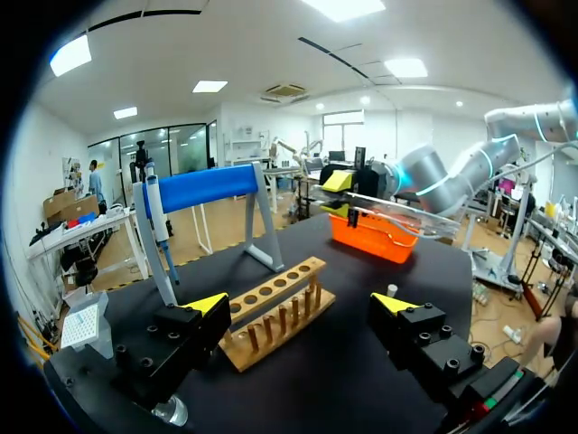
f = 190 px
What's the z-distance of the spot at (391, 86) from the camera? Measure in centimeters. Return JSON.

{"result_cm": 268.5}

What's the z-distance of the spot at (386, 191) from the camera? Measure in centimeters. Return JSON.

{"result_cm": 35.7}

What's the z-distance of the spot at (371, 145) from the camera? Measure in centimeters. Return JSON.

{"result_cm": 502.8}

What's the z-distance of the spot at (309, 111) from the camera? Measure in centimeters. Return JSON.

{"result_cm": 550.6}

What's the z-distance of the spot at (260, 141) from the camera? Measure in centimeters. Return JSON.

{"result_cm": 480.1}

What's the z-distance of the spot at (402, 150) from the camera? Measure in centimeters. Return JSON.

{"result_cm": 437.7}

